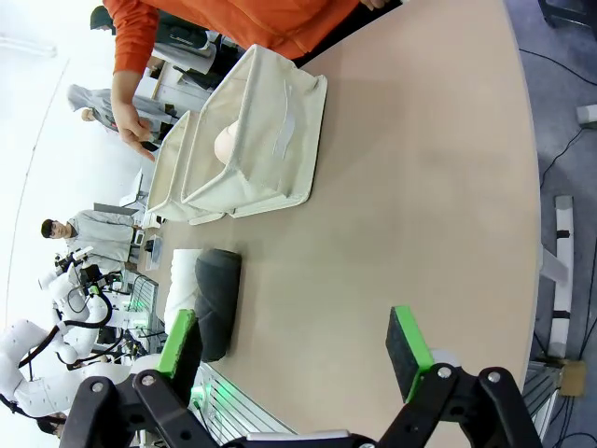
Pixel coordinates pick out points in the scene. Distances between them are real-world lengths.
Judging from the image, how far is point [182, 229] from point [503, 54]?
965 millimeters
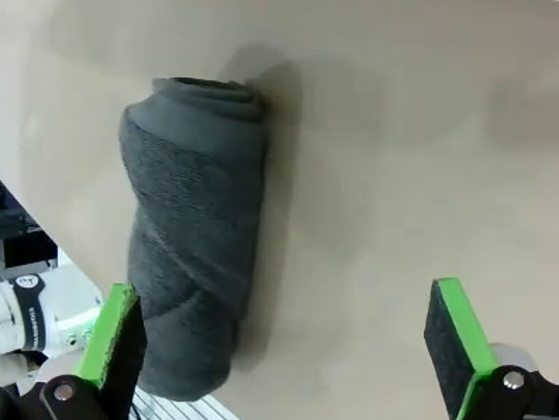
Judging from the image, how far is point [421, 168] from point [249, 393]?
209 millimeters
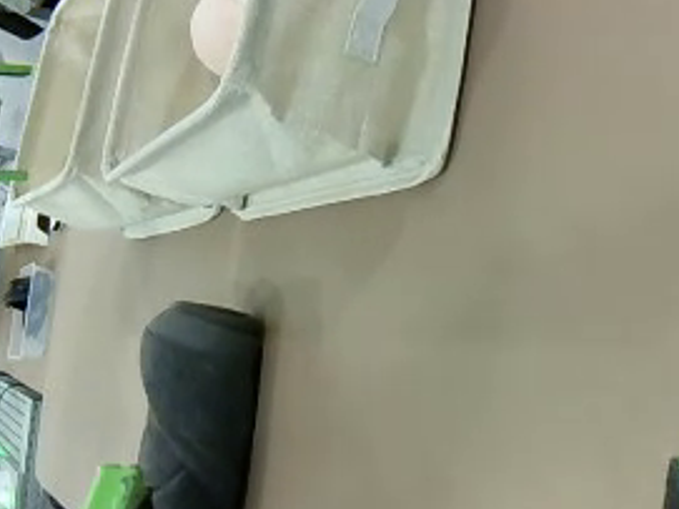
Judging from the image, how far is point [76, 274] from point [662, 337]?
951 millimeters
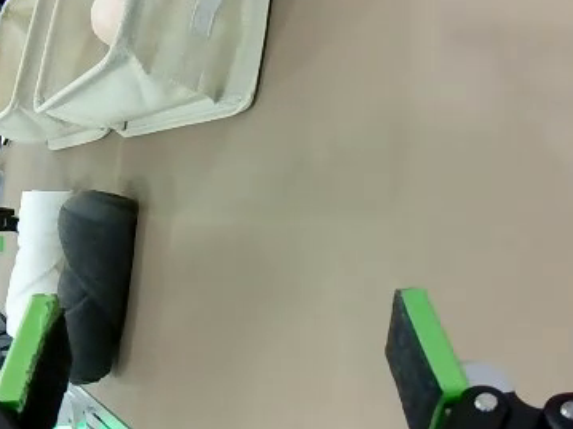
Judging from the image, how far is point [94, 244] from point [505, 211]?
422 millimeters
